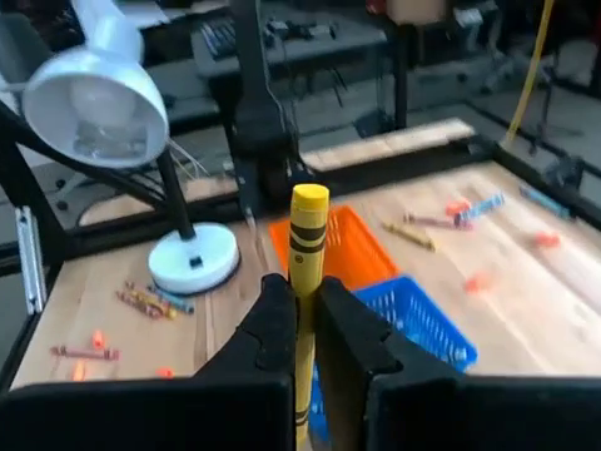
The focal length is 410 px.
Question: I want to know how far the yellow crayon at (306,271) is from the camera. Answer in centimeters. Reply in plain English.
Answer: Looking through the camera, the yellow crayon at (306,271) is about 10 cm away.

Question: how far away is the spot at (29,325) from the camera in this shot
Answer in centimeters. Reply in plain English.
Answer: Measured from the camera, the spot at (29,325) is 51 cm away.

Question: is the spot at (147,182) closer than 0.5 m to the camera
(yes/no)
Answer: No.

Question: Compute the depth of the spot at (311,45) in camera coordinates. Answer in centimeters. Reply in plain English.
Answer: Looking through the camera, the spot at (311,45) is about 98 cm away.

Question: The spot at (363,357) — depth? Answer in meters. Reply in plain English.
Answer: The range from the camera to the spot at (363,357) is 0.07 m.

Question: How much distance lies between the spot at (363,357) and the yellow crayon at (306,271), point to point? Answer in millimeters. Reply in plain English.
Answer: From the spot at (363,357) to the yellow crayon at (306,271) it is 33 mm.

